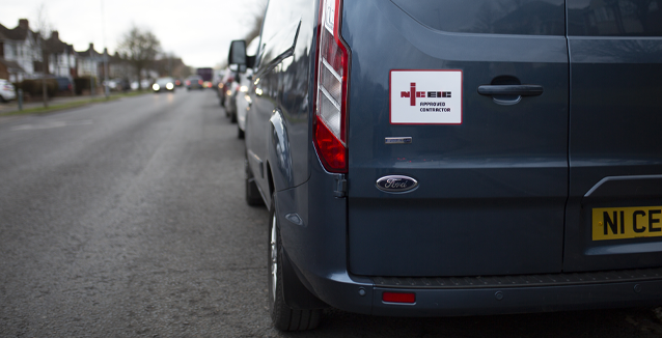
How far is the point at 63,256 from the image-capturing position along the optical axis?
430 cm

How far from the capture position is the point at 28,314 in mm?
3225

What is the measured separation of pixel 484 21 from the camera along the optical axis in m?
2.16

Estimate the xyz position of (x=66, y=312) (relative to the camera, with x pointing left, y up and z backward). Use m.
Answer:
(1.50, -0.82, -3.26)

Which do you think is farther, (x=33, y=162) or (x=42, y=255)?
(x=33, y=162)

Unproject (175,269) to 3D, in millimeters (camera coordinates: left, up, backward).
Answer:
(1088, -703, -4028)

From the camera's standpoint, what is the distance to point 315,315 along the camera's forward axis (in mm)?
2852

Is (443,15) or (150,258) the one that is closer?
(443,15)

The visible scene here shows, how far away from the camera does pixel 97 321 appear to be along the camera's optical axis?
3.13 meters

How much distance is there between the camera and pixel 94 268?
405cm

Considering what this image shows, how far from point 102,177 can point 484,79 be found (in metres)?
6.60

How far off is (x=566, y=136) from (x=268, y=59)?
2.00 meters

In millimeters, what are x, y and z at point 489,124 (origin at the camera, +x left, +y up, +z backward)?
(-594, 166, -2152)

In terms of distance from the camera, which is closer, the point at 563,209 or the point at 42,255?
the point at 563,209

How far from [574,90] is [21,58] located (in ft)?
269

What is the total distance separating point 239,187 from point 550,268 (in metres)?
5.20

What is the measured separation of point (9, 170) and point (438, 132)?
8000 millimetres

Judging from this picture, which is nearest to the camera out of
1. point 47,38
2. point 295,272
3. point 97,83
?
point 295,272

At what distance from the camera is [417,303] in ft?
7.13

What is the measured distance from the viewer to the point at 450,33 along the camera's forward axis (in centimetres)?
214

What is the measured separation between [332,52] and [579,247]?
1.23 m

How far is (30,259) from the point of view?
4.23 metres

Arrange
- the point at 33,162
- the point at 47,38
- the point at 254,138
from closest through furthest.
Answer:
the point at 254,138, the point at 33,162, the point at 47,38
